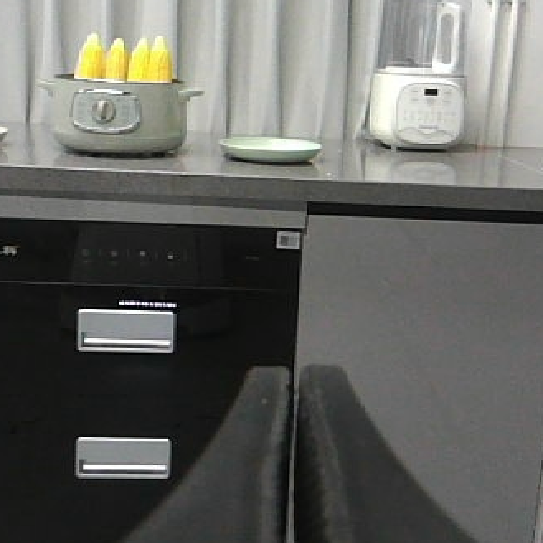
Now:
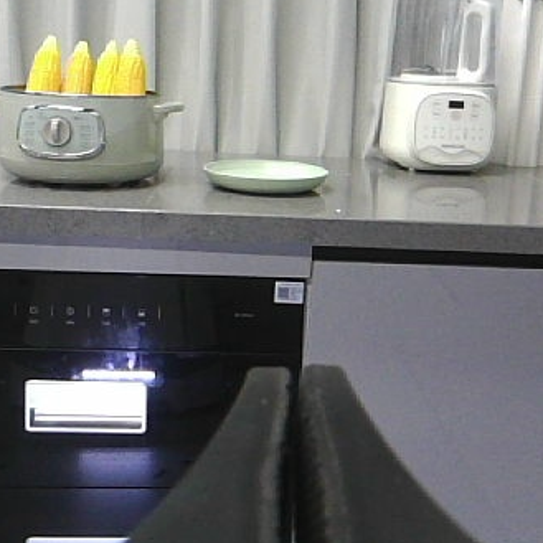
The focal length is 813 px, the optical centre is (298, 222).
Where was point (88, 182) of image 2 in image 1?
[125, 152]
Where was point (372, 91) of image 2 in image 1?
[361, 81]
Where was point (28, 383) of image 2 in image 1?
[80, 311]
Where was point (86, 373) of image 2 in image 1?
[125, 304]
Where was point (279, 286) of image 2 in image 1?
[280, 235]
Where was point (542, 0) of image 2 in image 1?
[508, 3]
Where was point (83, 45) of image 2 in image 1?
[119, 41]
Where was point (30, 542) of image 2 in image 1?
[80, 441]
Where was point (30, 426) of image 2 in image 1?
[81, 346]
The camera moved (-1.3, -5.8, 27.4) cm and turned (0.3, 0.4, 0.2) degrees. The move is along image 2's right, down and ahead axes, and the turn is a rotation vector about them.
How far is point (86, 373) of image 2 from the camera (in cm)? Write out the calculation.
Match in image 1: (125, 304)
Lens distortion: small
Corrected for the turn = (125, 304) rotated by (-0.3, -0.4, -0.2) degrees = (119, 309)
Disparity in y = 309 - 373 = -64 px
Pixels from centre = 309 - 222 = 87 px
Depth = (focal length * move down - pixels from centre * move ahead) / disparity = (813 * (-5.8) - 87 * 27.4) / (-64) = (-4715.4 - 2383.8) / (-64) = -7099.2 / (-64) = 110.9 cm
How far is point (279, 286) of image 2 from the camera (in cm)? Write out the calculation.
Match in image 1: (280, 235)
Lens distortion: small
Corrected for the turn = (280, 235) rotated by (-0.3, -0.4, -0.2) degrees = (274, 239)
Disparity in y = 239 - 286 = -47 px
Pixels from centre = 239 - 222 = 17 px
Depth = (focal length * move down - pixels from centre * move ahead) / disparity = (813 * (-5.8) - 17 * 27.4) / (-47) = (-4715.4 - 465.8) / (-47) = -5181.2 / (-47) = 110.2 cm
